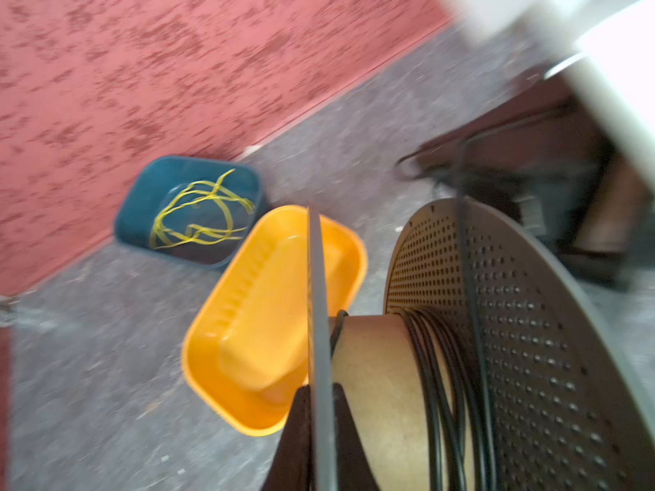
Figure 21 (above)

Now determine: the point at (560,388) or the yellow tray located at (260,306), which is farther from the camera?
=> yellow tray located at (260,306)
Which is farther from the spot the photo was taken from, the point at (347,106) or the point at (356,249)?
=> point at (347,106)
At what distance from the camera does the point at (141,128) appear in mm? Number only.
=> 422
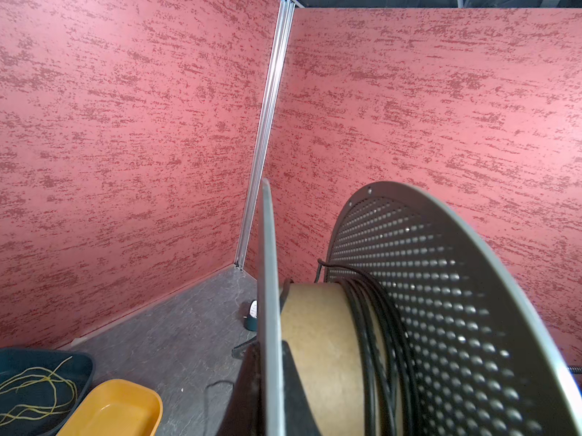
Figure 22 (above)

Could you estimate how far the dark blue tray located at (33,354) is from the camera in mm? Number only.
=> 511
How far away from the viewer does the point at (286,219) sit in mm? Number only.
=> 962
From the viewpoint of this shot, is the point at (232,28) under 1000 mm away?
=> Yep
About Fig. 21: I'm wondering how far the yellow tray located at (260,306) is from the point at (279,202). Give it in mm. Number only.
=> 167
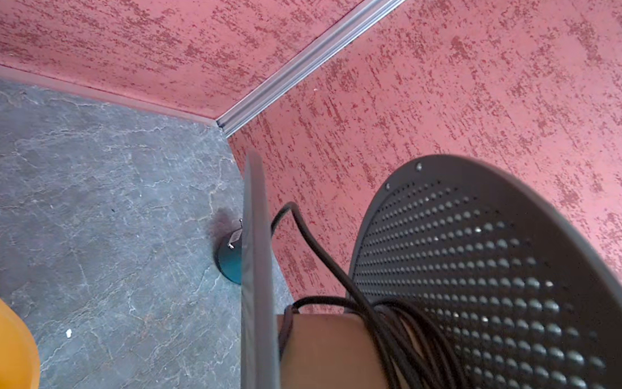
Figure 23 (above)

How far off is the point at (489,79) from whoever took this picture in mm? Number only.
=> 684
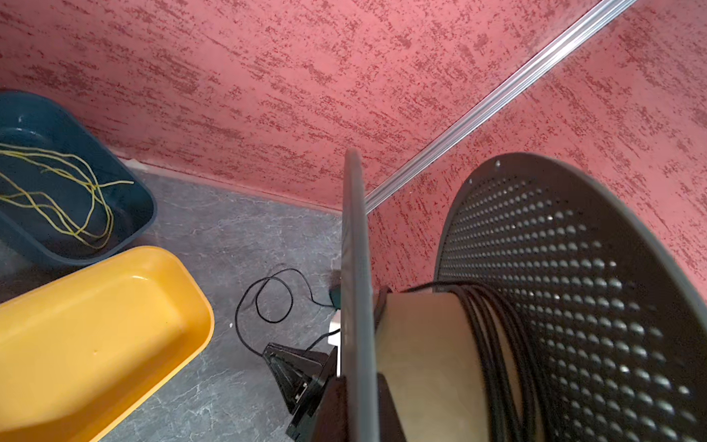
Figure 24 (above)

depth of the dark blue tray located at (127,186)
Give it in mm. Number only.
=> 530
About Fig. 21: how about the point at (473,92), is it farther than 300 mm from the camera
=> Yep
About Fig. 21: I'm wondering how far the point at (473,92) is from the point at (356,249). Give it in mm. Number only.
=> 351
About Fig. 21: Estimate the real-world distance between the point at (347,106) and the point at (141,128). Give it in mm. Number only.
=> 350
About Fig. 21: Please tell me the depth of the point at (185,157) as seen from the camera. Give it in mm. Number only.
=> 459
